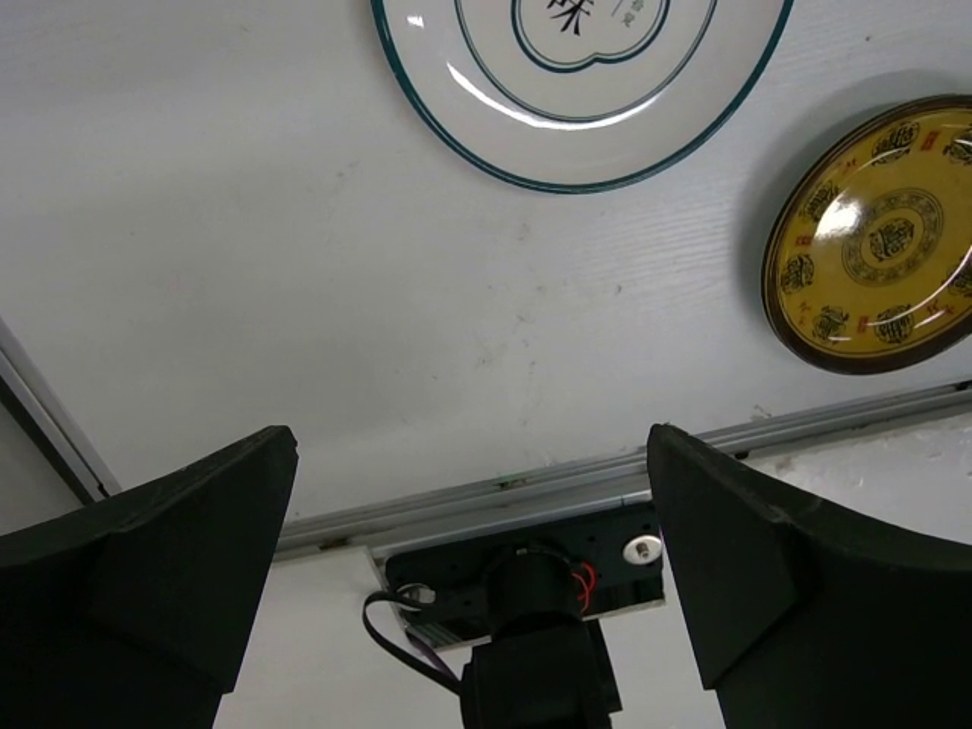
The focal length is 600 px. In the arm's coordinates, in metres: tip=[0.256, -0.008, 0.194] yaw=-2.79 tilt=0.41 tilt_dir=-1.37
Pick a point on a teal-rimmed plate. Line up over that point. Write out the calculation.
Teal-rimmed plate: at (558, 94)
Where the gripper would land: (456, 240)
Error right in the image ≈ 0.049 m
Error up in the image ≈ 0.070 m
Image right, in the arm's axes = (cos(yaw), sin(yaw)) = (cos(-2.79), sin(-2.79)) = (-0.939, -0.344)
Image up, in the arm's axes = (-sin(yaw), cos(yaw)) = (0.344, -0.939)
Move = error right · image right + error up · image up = 0.049 · (-0.939, -0.344) + 0.070 · (0.344, -0.939) = (-0.022, -0.083) m
Goal = tip + move = (0.256, -0.008) + (-0.022, -0.083) = (0.234, -0.091) m
Distance to move = √((-0.022)² + (-0.083)²) = 0.086 m
Lined up before the move (within 0.02 m)? 0.086 ≥ 0.02, so no
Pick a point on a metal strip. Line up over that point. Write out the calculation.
Metal strip: at (568, 489)
Where the gripper would land: (456, 240)
Error right in the image ≈ 0.071 m
Error up in the image ≈ -0.176 m
Image right, in the arm's axes = (cos(yaw), sin(yaw)) = (cos(-2.79), sin(-2.79)) = (-0.939, -0.344)
Image up, in the arm's axes = (-sin(yaw), cos(yaw)) = (0.344, -0.939)
Move = error right · image right + error up · image up = 0.071 · (-0.939, -0.344) + (-0.176) · (0.344, -0.939) = (-0.127, 0.141) m
Goal = tip + move = (0.256, -0.008) + (-0.127, 0.141) = (0.129, 0.133) m
Distance to move = √((-0.127)² + 0.141²) = 0.190 m
Lined up before the move (within 0.02 m)? 0.190 ≥ 0.02, so no
